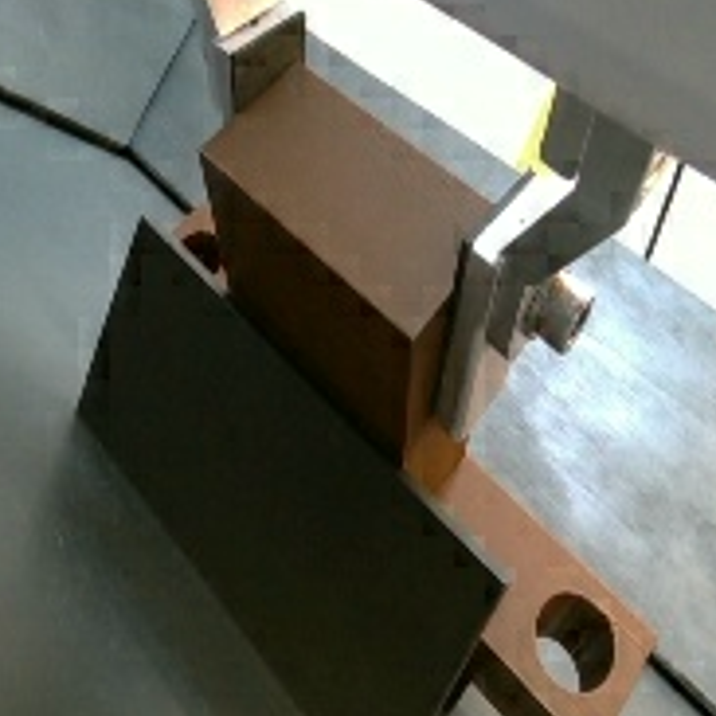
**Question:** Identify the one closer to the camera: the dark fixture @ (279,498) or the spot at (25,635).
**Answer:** the spot at (25,635)

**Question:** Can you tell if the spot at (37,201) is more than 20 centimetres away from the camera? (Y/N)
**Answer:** Y

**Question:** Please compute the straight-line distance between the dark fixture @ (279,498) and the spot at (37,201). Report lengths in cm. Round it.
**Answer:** roughly 22 centimetres

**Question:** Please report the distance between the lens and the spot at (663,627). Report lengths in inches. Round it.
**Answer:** roughly 13 inches

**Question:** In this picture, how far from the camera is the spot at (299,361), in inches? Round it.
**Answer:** roughly 6 inches

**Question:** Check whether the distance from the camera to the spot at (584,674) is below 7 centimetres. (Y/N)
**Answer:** N

